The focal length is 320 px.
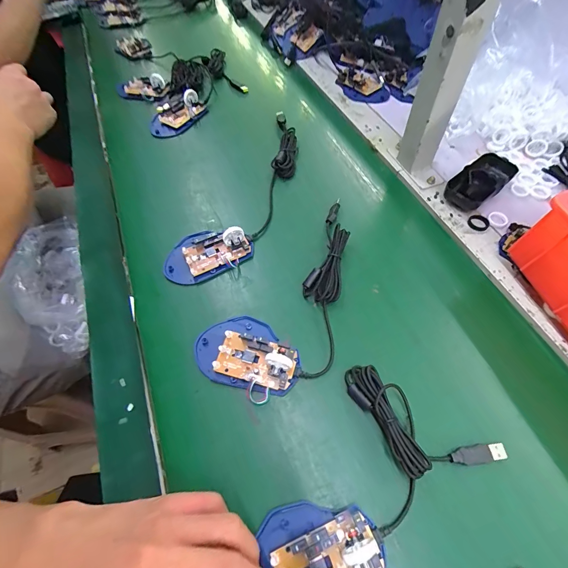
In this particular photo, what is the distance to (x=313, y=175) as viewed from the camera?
470 mm

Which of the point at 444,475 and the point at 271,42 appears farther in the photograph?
the point at 271,42

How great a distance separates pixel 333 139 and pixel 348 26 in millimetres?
324

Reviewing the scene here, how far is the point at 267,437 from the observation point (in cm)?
29.2

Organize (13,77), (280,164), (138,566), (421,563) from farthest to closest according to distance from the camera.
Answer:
1. (13,77)
2. (280,164)
3. (421,563)
4. (138,566)

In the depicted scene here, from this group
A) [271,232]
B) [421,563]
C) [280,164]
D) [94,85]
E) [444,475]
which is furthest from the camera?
[94,85]

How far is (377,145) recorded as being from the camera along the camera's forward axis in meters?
0.50

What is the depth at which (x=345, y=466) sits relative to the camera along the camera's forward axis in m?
0.28

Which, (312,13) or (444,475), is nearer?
(444,475)

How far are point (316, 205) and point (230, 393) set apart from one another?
0.27m

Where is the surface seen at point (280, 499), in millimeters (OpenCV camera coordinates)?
(-3, 182, 268)

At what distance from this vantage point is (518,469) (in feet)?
0.91

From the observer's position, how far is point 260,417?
301 mm

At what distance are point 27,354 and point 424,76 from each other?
0.68 meters

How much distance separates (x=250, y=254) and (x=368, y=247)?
0.16 meters

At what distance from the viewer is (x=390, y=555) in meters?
0.25

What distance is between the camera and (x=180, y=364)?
1.103 feet

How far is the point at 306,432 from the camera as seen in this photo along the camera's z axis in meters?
0.29

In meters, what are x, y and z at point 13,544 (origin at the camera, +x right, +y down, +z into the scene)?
(-0.186, 0.179, 0.218)

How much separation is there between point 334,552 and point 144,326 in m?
0.28

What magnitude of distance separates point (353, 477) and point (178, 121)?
59.3 centimetres

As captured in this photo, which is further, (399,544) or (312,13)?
(312,13)

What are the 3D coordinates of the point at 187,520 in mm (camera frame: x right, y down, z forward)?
(-67, 164, 220)
